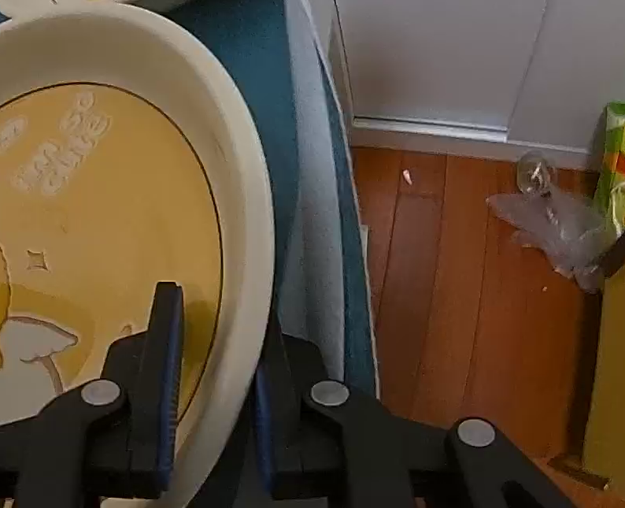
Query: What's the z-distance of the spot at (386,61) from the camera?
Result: About 74.7 cm
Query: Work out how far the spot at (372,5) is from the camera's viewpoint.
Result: About 62.7 cm
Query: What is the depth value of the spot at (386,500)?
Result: About 6.3 cm
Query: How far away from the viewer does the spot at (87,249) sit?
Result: About 13.7 cm
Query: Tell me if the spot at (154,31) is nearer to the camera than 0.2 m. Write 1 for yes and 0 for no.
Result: 1
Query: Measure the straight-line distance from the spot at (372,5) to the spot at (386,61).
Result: About 12.9 cm
